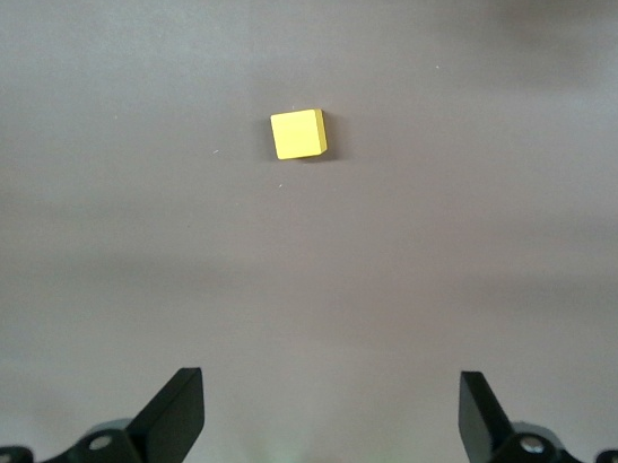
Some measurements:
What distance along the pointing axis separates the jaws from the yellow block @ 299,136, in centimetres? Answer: 32.8 cm more.
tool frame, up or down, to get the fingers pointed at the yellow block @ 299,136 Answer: It's up.
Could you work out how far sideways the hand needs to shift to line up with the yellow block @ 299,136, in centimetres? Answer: Just about 5.6 cm to the left.
